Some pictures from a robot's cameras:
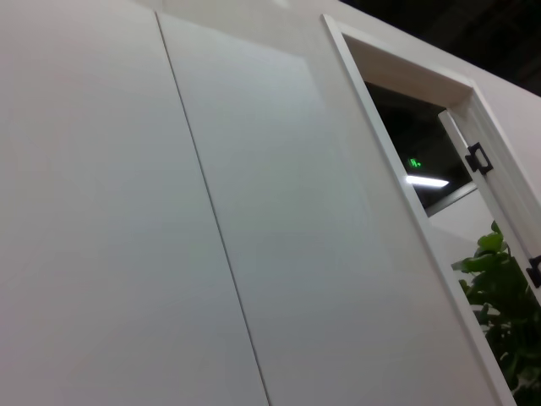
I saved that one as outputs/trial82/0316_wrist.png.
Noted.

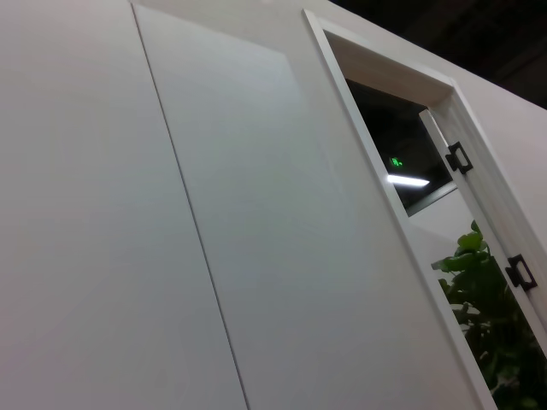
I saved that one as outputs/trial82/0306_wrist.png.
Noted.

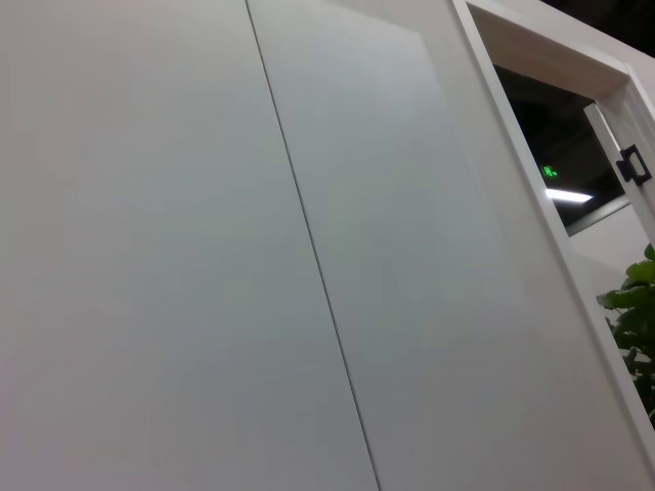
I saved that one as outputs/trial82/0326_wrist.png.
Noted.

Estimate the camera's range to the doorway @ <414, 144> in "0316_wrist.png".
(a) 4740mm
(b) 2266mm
(a) 4740mm
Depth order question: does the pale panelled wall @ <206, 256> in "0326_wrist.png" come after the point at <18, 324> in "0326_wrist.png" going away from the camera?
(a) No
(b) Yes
(b) Yes
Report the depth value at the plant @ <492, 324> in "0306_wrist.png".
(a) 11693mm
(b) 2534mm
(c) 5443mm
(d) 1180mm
(b) 2534mm
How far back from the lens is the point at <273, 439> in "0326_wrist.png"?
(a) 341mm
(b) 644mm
(b) 644mm
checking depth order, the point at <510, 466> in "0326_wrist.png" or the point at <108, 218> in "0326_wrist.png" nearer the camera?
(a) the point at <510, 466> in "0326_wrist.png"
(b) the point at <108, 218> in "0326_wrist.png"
(b) the point at <108, 218> in "0326_wrist.png"
